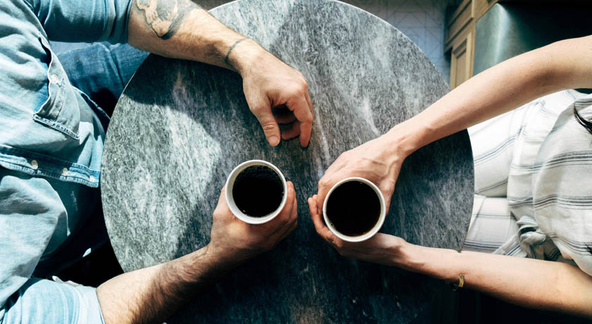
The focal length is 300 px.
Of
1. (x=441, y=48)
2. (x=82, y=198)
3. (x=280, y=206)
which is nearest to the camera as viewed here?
(x=280, y=206)

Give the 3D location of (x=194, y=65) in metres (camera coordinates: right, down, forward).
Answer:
(-0.27, -0.26, 0.78)

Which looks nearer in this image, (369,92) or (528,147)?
(369,92)

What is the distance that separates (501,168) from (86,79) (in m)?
1.44

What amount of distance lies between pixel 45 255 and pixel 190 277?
1.49ft

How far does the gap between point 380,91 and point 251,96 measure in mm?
345

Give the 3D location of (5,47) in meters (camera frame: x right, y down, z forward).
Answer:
(-0.65, -0.26, 0.66)

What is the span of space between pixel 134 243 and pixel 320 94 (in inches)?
23.9

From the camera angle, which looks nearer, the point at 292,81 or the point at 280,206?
the point at 280,206

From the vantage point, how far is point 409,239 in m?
0.77

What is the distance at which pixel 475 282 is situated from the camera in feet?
2.56

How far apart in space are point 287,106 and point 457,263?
59 cm

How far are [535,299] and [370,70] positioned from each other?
72cm

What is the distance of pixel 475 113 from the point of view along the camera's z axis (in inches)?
30.2

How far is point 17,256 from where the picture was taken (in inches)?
25.3

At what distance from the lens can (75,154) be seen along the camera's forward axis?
31.3 inches

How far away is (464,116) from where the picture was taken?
76cm

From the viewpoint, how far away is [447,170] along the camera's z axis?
0.79 meters

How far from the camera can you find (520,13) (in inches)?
46.7

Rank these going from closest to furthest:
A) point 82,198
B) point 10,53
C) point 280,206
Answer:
1. point 280,206
2. point 10,53
3. point 82,198

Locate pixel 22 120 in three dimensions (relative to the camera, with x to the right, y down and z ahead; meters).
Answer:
(-0.63, -0.10, 0.68)

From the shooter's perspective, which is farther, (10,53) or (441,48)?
(441,48)

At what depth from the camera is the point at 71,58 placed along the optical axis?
985mm
